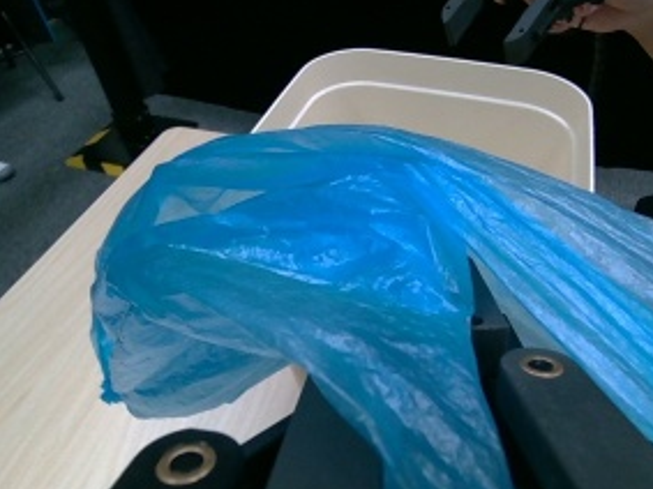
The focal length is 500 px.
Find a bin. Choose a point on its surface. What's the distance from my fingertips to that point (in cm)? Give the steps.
Where the fingertips would meet: at (417, 296), depth: about 11.4 cm
Bin: at (430, 95), depth: about 32.3 cm
Forward = object depth - fingertip depth = 32.3 - 11.4 = 20.9 cm
Right of the fingertips: about 2.6 cm
Down from the fingertips: about -11.6 cm
Distance = sqrt(forward^2 + right^2 + down^2) = sqrt(20.9^2 + 2.6^2 + (-11.6)^2) = 24.0 cm
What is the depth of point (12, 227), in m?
1.552
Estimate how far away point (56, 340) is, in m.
0.530
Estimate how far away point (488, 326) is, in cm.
8.6
